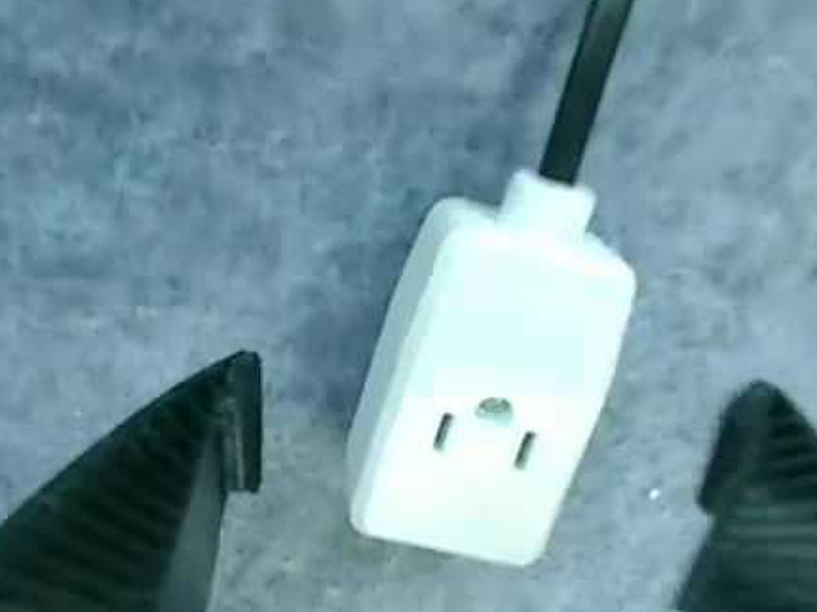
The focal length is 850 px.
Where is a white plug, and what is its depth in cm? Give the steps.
Pixel: (491, 375)
Edge pixels: (436, 550), (550, 181)
Apparent span = sqrt((550 - 436)^2 + (550 - 181)^2) = 386 px
Real span ≈ 5.8 cm
Distance = focal length * real span / apparent span = 850 * 5.8 / 386 = 12.8 cm
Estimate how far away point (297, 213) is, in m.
0.13
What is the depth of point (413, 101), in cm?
12.4
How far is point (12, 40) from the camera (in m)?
0.12
